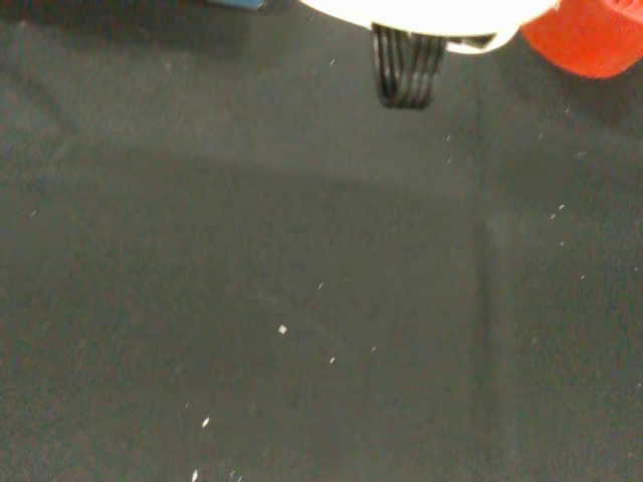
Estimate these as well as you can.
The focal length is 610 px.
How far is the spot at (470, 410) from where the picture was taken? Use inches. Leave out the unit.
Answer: 10.9
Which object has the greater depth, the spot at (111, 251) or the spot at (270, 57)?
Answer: spot at (270, 57)
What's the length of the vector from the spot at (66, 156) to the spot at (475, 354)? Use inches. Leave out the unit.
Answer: 7.9
